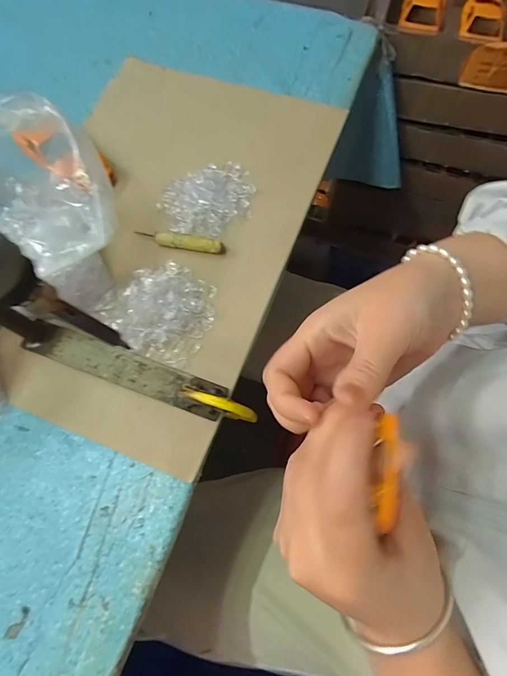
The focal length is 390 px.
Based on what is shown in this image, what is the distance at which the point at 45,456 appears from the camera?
310mm

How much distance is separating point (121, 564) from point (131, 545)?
0.045ft

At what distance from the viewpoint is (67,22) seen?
0.496 m

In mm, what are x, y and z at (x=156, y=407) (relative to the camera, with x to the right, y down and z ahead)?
(-79, 57, 316)

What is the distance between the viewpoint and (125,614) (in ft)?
0.874

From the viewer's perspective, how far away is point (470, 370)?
0.873 ft

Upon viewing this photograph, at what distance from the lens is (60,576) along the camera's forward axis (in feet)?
0.910

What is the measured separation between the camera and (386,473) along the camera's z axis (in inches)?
6.39

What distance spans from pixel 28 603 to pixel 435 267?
1.162 feet

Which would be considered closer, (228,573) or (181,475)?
(181,475)

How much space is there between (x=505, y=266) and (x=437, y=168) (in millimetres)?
415

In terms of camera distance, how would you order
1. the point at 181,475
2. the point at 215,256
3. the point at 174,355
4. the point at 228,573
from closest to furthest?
the point at 181,475, the point at 174,355, the point at 215,256, the point at 228,573

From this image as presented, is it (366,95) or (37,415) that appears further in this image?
(366,95)

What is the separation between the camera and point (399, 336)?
207mm

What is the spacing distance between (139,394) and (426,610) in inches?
9.40

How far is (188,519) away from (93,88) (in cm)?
53.4

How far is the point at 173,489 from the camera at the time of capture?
0.295m

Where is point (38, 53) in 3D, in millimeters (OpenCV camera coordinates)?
(-267, -353, 482)

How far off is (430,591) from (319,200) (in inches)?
28.85

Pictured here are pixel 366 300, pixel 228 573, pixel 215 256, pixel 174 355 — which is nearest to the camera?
pixel 366 300

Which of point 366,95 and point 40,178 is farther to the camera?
point 366,95

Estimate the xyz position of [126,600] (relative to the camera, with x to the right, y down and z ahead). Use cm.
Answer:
(-8.8, 18.2, 26.9)

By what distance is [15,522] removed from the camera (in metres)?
0.293
